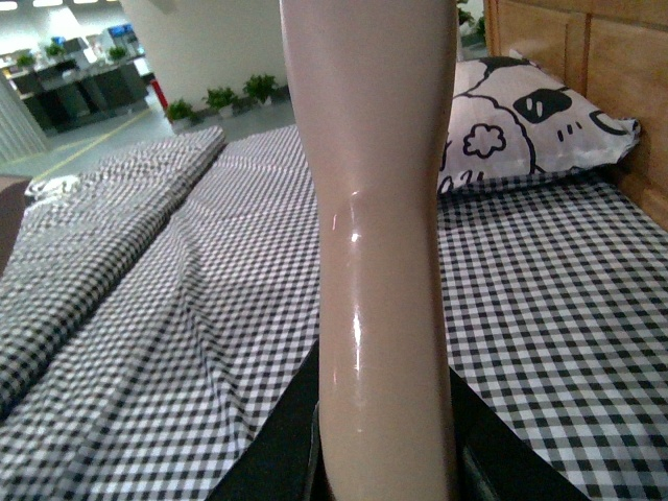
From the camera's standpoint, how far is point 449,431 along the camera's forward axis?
0.07 m

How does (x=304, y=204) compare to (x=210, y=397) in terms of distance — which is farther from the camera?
(x=304, y=204)

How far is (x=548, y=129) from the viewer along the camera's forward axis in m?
0.70

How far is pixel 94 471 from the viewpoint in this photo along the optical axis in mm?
521

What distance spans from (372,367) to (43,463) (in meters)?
0.67

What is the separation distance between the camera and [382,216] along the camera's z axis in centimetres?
7.7

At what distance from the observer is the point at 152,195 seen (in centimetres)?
117.0

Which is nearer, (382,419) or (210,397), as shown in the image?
(382,419)

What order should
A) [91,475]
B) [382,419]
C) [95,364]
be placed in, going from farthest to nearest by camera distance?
[95,364] → [91,475] → [382,419]

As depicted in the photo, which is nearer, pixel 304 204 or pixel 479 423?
pixel 479 423

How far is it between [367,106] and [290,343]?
1.867ft

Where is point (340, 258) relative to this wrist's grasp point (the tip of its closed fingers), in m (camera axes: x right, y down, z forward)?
(-0.007, -0.022, -0.023)

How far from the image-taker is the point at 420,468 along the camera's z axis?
6.4 cm

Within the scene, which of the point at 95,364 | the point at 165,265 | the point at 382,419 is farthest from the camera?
the point at 165,265

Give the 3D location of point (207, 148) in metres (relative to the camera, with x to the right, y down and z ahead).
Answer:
(-0.461, -0.389, 1.509)

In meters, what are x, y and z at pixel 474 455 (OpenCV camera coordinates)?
(0.025, 0.035, 0.072)

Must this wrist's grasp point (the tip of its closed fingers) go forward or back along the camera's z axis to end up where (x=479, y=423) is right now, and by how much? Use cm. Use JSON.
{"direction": "back", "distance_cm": 2.3}

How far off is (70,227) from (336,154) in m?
1.22

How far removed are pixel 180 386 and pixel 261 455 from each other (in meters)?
0.60

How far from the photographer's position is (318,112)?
8.9 centimetres

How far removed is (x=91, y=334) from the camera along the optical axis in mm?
775

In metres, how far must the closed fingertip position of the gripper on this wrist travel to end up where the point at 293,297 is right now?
0.62

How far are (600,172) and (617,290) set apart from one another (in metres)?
0.33

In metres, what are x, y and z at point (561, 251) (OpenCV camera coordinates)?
(0.340, -0.007, 0.618)

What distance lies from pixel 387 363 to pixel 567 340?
50.7cm

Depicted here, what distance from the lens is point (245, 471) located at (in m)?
0.06

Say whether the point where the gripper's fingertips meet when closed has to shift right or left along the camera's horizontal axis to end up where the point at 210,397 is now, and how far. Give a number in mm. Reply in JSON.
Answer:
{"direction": "left", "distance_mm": 180}
